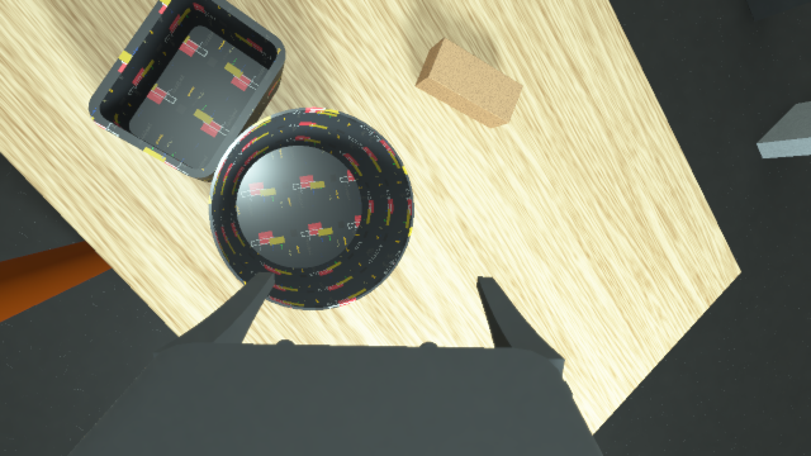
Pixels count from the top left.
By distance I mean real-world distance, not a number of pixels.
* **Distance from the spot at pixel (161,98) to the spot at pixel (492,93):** 403mm
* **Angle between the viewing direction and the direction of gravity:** 20 degrees
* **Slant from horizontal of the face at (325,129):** 85 degrees
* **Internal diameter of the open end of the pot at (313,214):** 185mm
